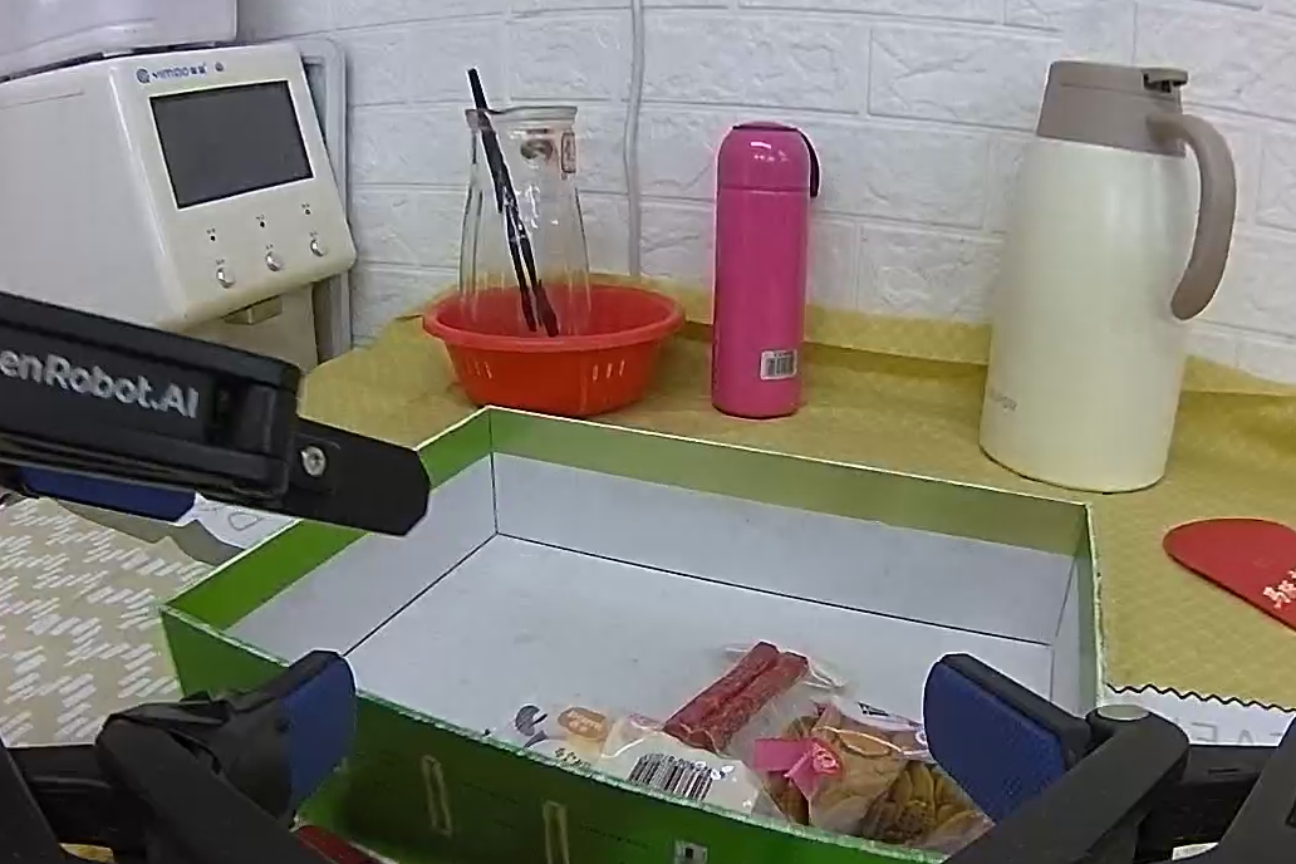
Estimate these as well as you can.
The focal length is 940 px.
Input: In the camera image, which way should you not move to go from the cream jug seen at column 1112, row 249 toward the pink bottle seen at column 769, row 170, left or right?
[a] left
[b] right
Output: b
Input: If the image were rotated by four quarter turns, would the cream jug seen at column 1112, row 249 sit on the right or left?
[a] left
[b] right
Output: b
